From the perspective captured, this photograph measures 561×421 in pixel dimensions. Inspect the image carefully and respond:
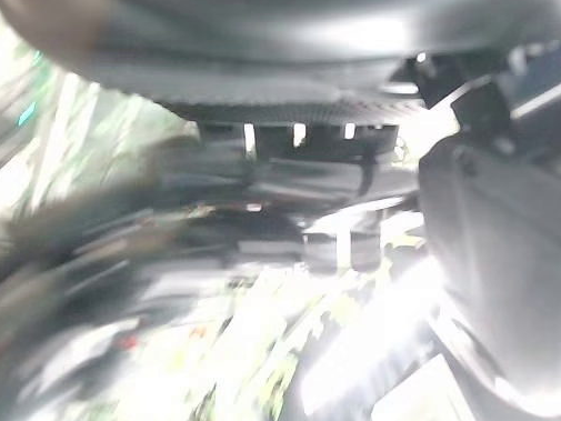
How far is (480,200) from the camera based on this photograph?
0.06 m

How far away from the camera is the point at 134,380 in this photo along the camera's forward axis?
10.7cm

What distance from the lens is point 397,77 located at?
6.6cm

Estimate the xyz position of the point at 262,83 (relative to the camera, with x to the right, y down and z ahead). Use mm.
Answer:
(-3, -23, 65)

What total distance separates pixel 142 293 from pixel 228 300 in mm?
26

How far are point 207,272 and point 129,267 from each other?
0.02 metres

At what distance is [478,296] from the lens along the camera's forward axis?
74 millimetres

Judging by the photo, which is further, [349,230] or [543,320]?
[349,230]

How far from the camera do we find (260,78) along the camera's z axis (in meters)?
0.06

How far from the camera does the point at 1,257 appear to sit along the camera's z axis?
103 millimetres

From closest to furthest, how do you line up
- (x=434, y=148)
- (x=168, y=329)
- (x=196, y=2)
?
(x=196, y=2) → (x=434, y=148) → (x=168, y=329)

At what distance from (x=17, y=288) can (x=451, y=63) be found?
12.1 centimetres

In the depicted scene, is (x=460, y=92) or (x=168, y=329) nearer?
(x=460, y=92)

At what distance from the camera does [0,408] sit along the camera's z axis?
9.2 cm

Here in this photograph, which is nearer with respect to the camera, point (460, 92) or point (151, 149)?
point (460, 92)

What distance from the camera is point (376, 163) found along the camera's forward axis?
106 mm

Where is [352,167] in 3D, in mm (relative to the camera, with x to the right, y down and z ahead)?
(22, -13, 103)

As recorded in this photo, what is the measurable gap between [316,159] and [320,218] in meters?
0.02

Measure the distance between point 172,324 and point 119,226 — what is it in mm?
34

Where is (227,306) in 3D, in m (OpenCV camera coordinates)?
(-0.018, 0.032, 0.114)

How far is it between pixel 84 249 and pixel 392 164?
95mm

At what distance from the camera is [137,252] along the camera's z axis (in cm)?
10.2

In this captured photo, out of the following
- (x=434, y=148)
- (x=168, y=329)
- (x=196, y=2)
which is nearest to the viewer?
(x=196, y=2)
